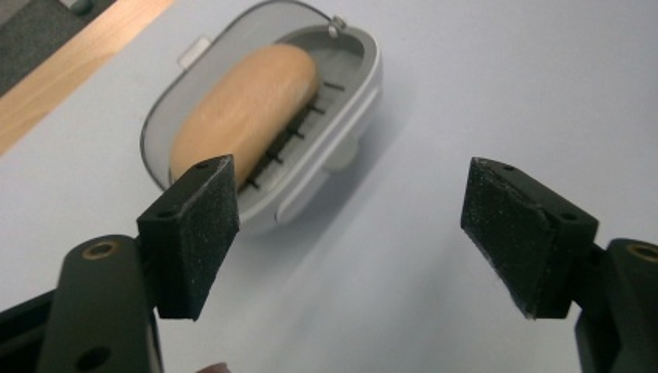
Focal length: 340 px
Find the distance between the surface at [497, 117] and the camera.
About 211 mm.

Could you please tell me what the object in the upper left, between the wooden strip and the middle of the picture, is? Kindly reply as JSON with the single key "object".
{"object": "open grey oval container, like a soap dish, holding a smooth tan-orange bar"}

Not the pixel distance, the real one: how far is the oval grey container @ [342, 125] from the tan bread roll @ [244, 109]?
About 48 mm.

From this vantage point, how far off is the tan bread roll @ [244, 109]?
About 164 mm.

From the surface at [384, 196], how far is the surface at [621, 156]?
About 145 mm.

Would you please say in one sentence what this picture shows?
The picture shows two black gripper fingers held open above a pale surface, with an open grey container holding a rounded tan-orange item that looks like a bar of soap.

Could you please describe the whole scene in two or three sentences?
A grey oval container with a clear hinged lid stands open on a pale, smooth surface, and a rounded tan-orange bar rests on its slotted insert. Two black gripper fingers reach in from the lower left and right, with empty surface between them. A strip of light wood and a dark grey area are visible in the top left corner, and the tip of something brown shows at the bottom edge.

